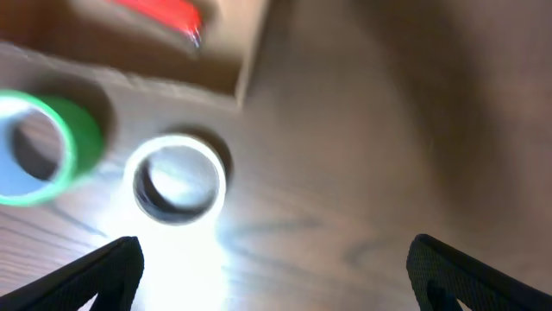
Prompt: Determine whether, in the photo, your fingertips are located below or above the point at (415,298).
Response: Above

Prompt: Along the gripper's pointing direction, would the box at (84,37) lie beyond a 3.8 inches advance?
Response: Yes

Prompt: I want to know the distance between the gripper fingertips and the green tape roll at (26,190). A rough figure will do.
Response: Approx. 25 centimeters

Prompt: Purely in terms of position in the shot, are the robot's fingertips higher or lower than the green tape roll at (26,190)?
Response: Lower

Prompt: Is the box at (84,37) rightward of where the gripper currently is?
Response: No

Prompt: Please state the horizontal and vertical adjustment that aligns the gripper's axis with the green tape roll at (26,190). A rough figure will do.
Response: Left by 21 centimeters and down by 5 centimeters

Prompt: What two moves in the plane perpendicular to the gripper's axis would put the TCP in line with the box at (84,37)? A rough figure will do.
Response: Left by 17 centimeters and up by 6 centimeters

